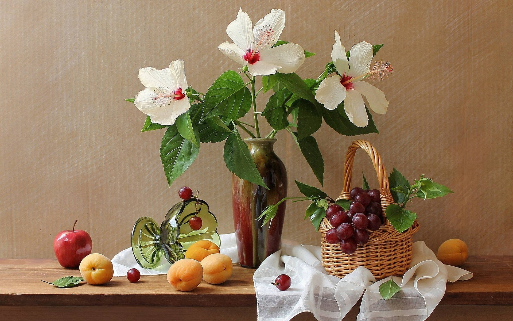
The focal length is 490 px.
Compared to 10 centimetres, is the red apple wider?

nope

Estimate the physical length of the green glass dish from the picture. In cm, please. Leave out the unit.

15.5

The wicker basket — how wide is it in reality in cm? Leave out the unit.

14.8

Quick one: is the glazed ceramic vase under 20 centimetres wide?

yep

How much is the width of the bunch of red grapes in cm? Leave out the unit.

10.2

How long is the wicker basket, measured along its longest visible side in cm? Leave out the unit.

21.5

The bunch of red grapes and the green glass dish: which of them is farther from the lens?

green glass dish

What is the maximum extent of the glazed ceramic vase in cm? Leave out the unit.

22.0

